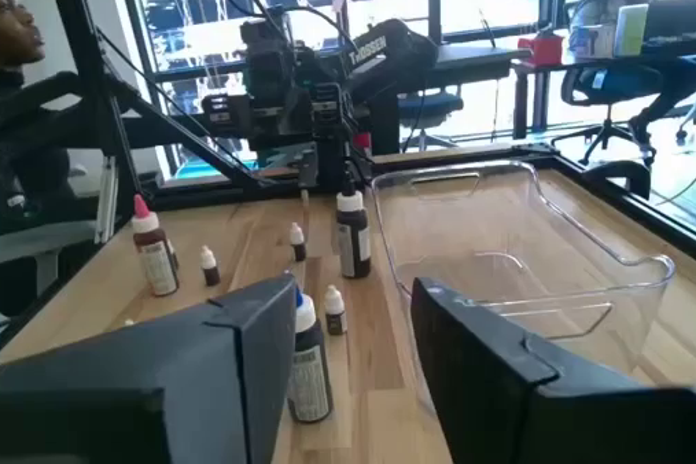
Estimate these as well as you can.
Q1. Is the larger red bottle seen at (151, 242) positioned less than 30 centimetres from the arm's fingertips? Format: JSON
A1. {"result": false}

